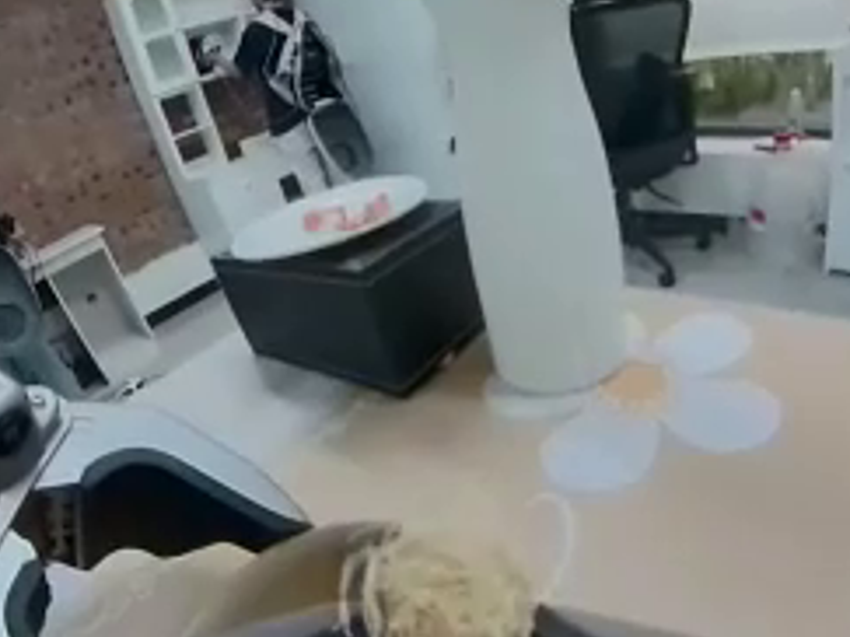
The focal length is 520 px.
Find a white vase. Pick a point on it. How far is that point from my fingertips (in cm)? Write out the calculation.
Where the fingertips would meet: pixel (436, 596), depth: about 10.7 cm
White vase: pixel (533, 159), depth: about 25.7 cm
Forward = object depth - fingertip depth = 25.7 - 10.7 = 15.0 cm
Right of the fingertips: about 4.0 cm
Down from the fingertips: about -14.9 cm
Straight-line distance = sqrt(forward^2 + right^2 + down^2) = sqrt(15.0^2 + 4.0^2 + (-14.9)^2) = 21.5 cm
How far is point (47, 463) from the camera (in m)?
0.161
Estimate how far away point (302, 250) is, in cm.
35.6
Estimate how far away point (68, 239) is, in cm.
241.9
